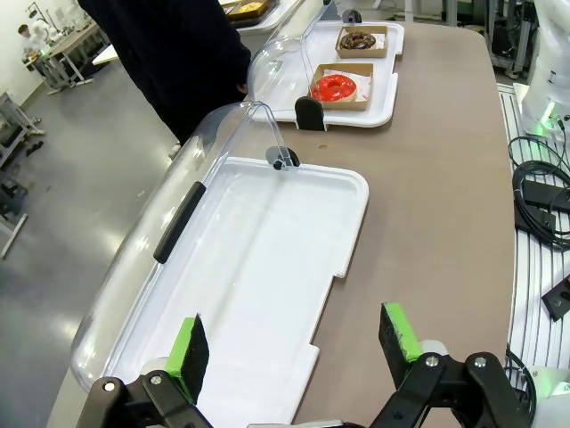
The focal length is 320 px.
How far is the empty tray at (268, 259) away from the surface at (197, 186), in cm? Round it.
~19 cm.

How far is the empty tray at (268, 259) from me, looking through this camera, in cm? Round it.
~49 cm.

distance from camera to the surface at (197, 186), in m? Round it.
~0.33 m.

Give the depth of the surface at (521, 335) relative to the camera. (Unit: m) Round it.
~0.45 m.

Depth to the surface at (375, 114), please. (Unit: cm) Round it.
~59 cm.

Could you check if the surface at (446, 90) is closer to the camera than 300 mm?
No.

